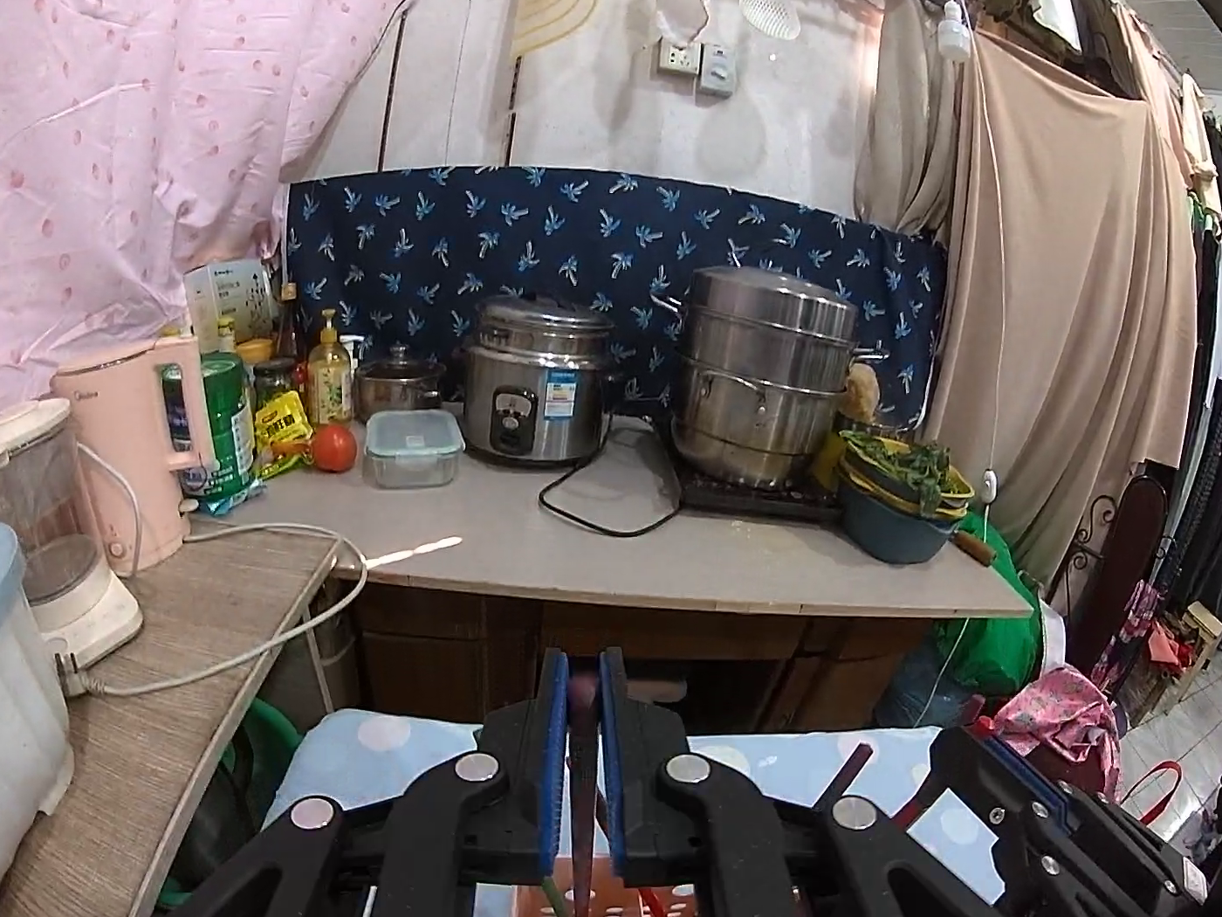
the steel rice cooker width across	9 inches
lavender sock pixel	not in this picture
